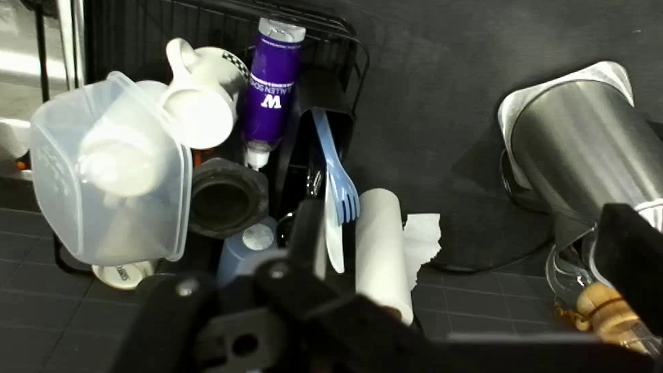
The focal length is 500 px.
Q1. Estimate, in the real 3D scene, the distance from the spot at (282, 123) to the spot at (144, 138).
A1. About 14 cm apart.

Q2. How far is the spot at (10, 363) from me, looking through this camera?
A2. About 60 cm.

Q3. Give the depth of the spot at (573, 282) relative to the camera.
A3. I'd estimate 72 cm.

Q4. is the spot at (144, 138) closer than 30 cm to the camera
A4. no

